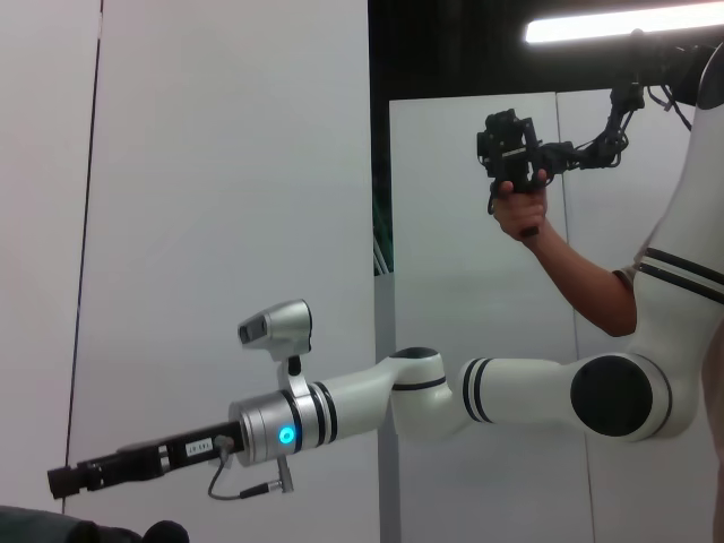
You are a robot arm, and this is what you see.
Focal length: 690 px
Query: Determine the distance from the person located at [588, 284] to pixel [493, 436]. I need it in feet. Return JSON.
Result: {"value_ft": 1.9}
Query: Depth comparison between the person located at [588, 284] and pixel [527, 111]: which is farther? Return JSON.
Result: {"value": "pixel [527, 111]"}
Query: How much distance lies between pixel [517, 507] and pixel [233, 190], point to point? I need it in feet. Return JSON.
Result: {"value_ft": 3.0}
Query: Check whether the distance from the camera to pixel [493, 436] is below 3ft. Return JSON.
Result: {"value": false}
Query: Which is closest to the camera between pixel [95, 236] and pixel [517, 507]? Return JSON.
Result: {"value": "pixel [95, 236]"}
